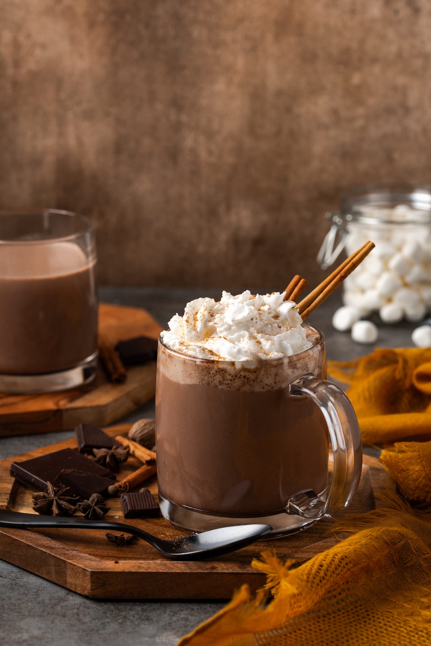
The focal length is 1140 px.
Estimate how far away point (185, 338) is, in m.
0.584
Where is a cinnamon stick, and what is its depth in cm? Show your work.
Position in the image: (333, 280)
Endpoints: (300, 313), (372, 242)
Size in pixels = √((372 - 300)² + (313 - 242)²) = 101 px
Physical size ≈ 5.6 cm
Distance = focal length × physical size / size in pixels = 1140 × 5.6 / 101 = 63.2 cm
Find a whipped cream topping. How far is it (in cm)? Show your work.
Position in the image: (238, 327)
Endpoints: (162, 332), (302, 326)
Size in pixels = √((302 - 162)² + (332 - 326)²) = 140 px
Physical size ≈ 7.1 cm
Distance = focal length × physical size / size in pixels = 1140 × 7.1 / 140 = 57.8 cm
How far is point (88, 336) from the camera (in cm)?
79.6
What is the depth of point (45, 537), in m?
0.580
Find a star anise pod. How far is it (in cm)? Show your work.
Position in the image: (55, 502)
Endpoints: (33, 499), (75, 504)
Size in pixels = √((75 - 33)² + (504 - 499)²) = 42 px
Physical size ≈ 2.3 cm
Distance = focal length × physical size / size in pixels = 1140 × 2.3 / 42 = 62.4 cm
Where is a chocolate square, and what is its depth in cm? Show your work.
Position in the image: (53, 468)
Endpoints: (10, 473), (114, 474)
Size in pixels = √((114 - 10)² + (474 - 473)²) = 104 px
Physical size ≈ 5.9 cm
Distance = focal length × physical size / size in pixels = 1140 × 5.9 / 104 = 64.7 cm
